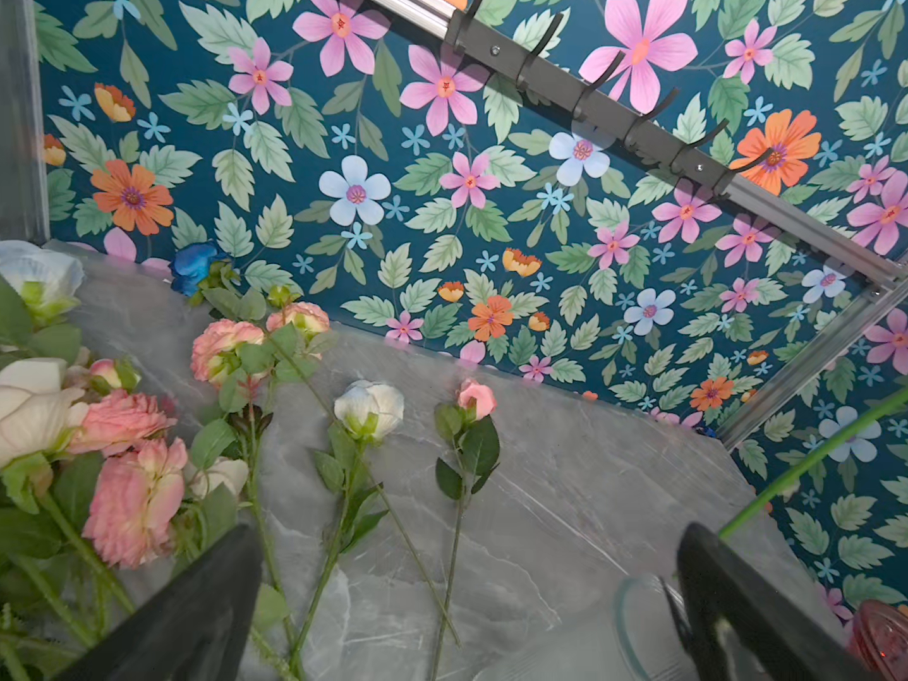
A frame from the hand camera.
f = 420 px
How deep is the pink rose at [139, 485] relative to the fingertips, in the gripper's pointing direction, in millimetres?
About 139 millimetres
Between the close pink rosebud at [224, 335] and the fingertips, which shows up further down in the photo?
The fingertips
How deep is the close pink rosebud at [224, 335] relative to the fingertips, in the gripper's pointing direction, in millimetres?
About 314 millimetres
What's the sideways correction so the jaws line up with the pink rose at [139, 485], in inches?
8.8 inches to the left
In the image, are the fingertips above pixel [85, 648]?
Yes
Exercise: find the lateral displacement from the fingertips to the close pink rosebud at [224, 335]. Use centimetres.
25.9 centimetres to the left
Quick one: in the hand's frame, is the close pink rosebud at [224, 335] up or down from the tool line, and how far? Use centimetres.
13.5 centimetres down
